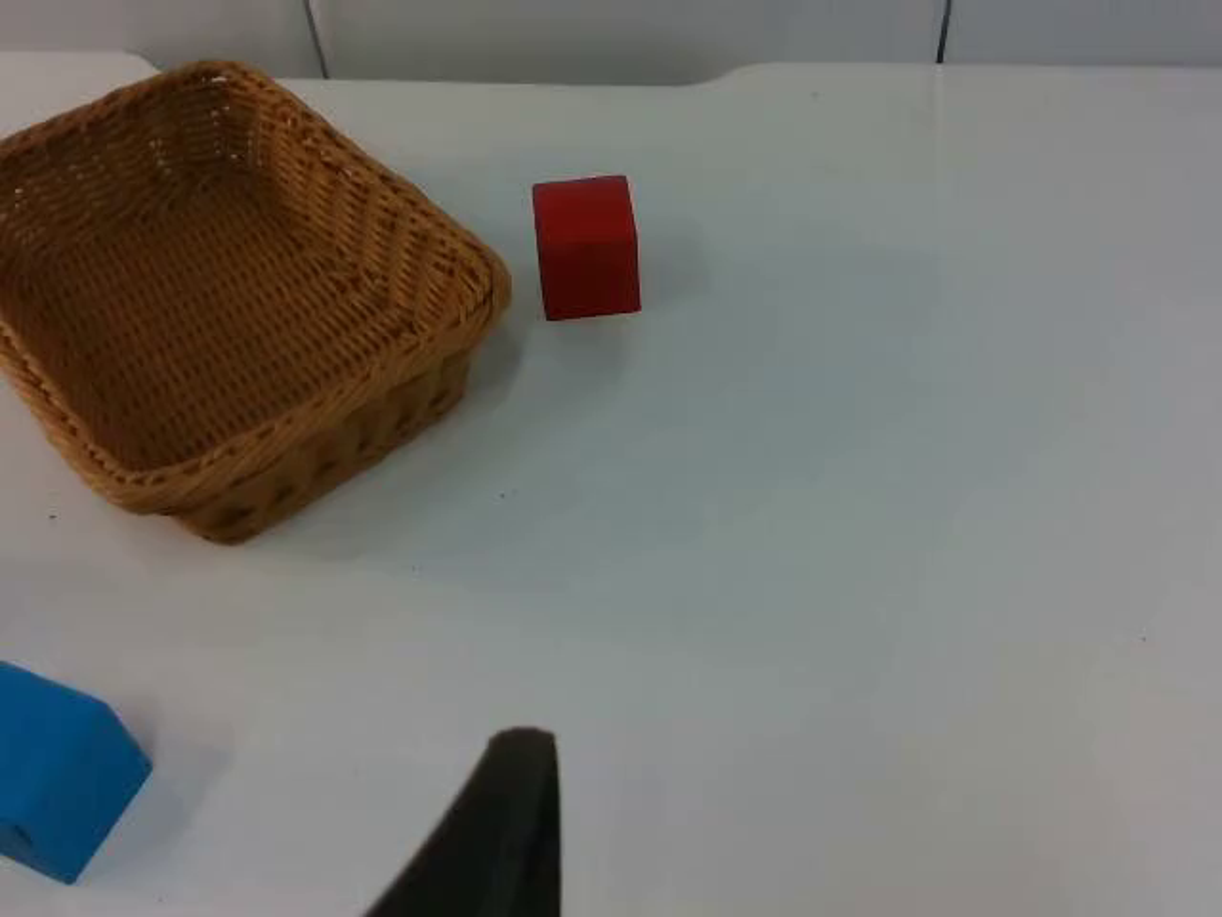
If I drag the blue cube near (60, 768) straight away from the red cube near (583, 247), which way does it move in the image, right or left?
left
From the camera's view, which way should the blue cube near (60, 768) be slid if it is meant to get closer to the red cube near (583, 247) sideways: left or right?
right
